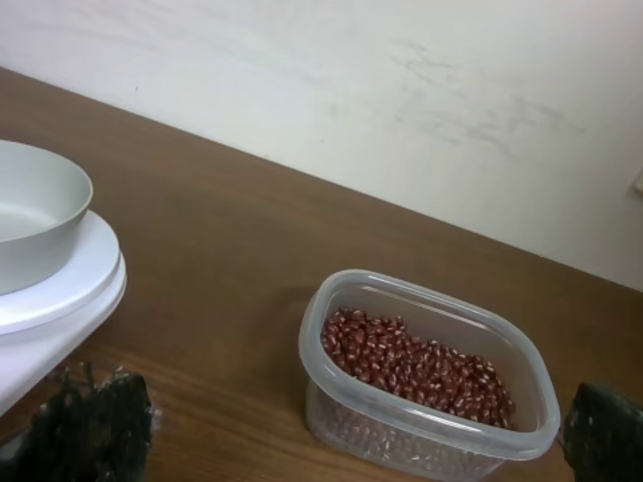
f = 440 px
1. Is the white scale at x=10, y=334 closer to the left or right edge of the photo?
Left
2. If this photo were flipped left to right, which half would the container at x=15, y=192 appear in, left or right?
Right
